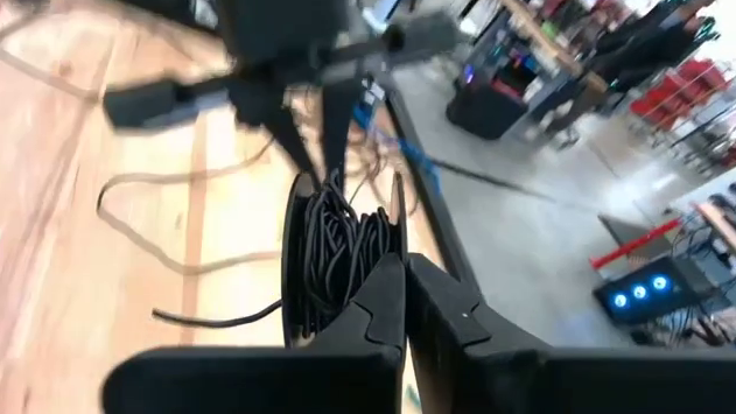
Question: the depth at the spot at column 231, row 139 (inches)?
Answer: 16.9 inches.

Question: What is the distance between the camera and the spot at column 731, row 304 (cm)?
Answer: 243.0 centimetres.

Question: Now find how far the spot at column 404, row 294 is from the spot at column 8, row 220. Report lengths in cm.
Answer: 32.5 centimetres.

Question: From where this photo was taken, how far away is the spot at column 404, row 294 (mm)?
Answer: 77 millimetres.

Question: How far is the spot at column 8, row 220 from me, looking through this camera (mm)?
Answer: 265 millimetres.

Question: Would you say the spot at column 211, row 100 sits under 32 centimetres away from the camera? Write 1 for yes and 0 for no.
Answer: 1

